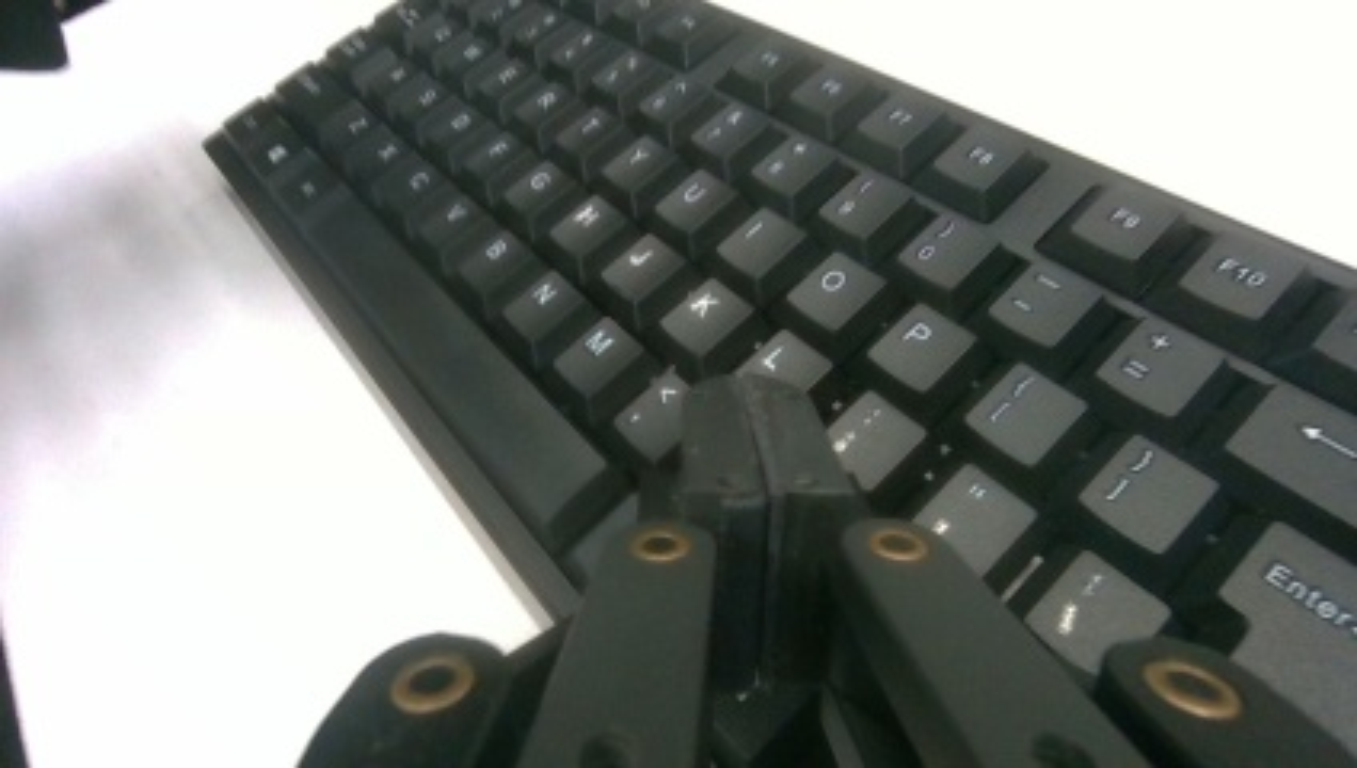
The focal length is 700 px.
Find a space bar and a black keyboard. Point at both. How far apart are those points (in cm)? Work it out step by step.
Space bar: pixel (558, 484), depth ≈ 11.9 cm
Black keyboard: pixel (606, 200), depth ≈ 15.9 cm
Offset across the image ≈ 5.9 cm
Depth offset = 15.9 − 11.9 = 4.0 cm
Straight-line distance = √(offset across the image² + depth offset²) = √(5.9² + 4.0²) = 7.1 cm
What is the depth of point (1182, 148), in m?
0.153
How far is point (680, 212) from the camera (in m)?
0.144
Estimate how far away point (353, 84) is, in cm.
20.3
